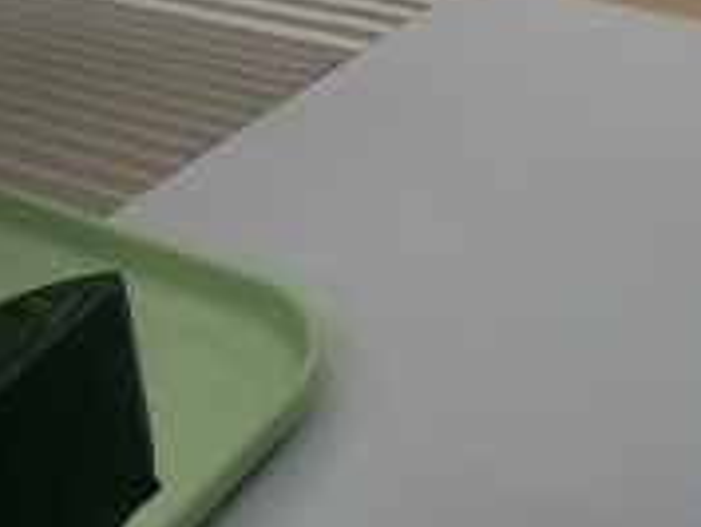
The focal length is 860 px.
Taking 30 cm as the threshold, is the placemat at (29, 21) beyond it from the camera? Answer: Yes
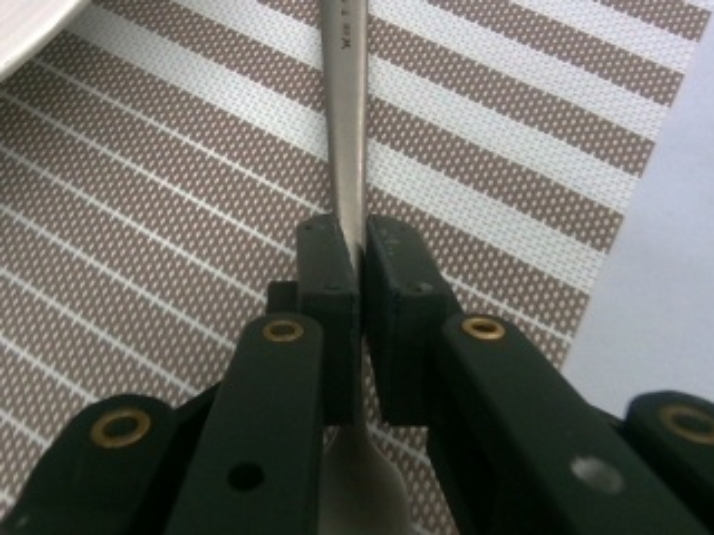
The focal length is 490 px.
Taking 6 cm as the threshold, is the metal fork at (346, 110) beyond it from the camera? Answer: Yes
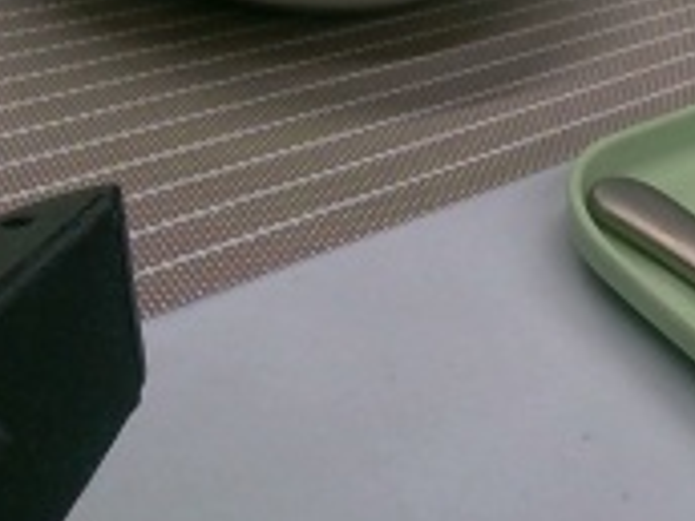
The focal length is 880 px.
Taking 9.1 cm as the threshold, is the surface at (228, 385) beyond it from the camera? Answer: Yes
